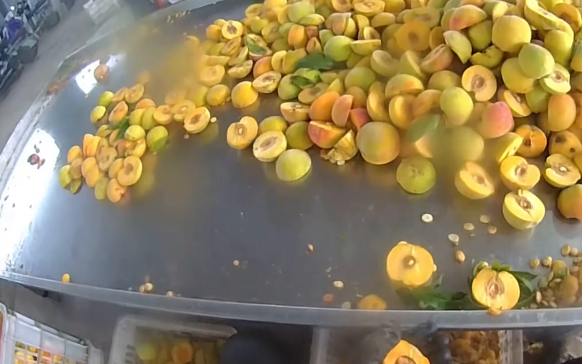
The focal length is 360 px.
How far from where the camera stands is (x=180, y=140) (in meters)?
0.81

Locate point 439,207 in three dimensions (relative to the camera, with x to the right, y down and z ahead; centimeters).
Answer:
(21.8, 3.6, 49.5)

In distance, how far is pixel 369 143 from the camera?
53.0cm

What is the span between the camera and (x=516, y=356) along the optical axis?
438 millimetres

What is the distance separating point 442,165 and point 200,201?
43.2 centimetres

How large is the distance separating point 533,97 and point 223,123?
2.004 feet

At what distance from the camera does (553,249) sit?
0.40 meters

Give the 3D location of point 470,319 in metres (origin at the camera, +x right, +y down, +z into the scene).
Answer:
(0.196, 0.153, 0.344)

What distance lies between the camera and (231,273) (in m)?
0.55

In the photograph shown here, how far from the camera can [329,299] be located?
46.8cm

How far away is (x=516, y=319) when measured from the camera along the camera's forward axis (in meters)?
0.32

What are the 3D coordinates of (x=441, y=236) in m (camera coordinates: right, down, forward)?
(0.208, 0.074, 0.463)

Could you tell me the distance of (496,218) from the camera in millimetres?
461

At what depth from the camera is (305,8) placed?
0.81m
